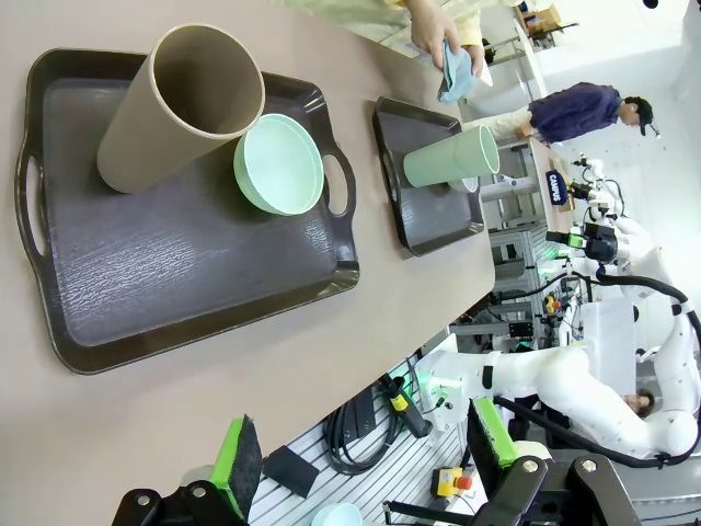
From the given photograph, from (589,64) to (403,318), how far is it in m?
3.796

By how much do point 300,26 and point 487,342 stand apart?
3032 mm

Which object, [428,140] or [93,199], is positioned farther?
[428,140]

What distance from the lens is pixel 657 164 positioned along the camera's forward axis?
3311 mm

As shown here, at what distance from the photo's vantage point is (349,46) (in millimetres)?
639

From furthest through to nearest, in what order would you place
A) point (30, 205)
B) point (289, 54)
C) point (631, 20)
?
point (631, 20) > point (289, 54) > point (30, 205)

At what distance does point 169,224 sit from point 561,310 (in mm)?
2523

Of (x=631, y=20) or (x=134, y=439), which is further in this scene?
(x=631, y=20)

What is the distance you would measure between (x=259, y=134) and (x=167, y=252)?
155mm

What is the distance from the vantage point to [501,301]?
2.733 m

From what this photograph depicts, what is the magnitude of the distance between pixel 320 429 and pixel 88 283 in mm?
510

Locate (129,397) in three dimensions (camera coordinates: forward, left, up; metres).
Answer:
(0.308, 0.198, -0.114)

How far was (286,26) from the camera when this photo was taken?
515 millimetres

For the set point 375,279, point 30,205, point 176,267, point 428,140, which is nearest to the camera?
point 30,205

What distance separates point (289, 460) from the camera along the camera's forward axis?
0.600 metres

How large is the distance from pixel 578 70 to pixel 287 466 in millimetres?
4067

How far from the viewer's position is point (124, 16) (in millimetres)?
318

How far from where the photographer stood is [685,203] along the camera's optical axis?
312.3cm

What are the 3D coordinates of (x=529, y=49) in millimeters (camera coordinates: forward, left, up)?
(2865, -1575, 1934)

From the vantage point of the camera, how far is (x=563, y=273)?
214.7 cm

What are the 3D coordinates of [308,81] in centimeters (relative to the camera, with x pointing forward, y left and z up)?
(54.2, 6.1, 27.9)

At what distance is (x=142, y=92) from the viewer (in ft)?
0.646

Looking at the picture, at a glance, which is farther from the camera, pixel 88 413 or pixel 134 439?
pixel 134 439
